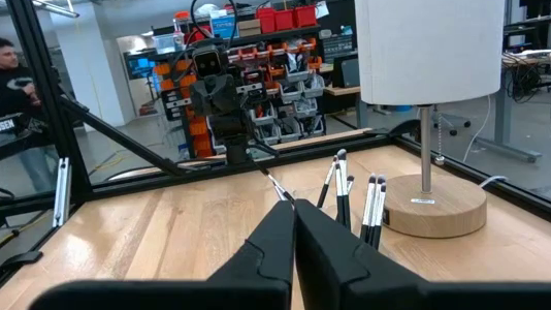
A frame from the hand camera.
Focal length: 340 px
closest to lens, point (x=127, y=187) or point (x=129, y=69): Point (x=127, y=187)
measured distance point (x=119, y=134) to point (x=246, y=90): 30.1 centimeters
point (x=119, y=134) depth estimate: 69.6 centimeters
point (x=311, y=130) camera range: 230.2 centimeters
point (x=246, y=90) depth from viewpoint: 61.8 centimeters
camera depth of point (x=32, y=275): 45.9 centimeters
point (x=262, y=144) camera depth: 78.1 centimeters
true distance point (x=311, y=130) to point (x=32, y=275): 196.6 centimeters
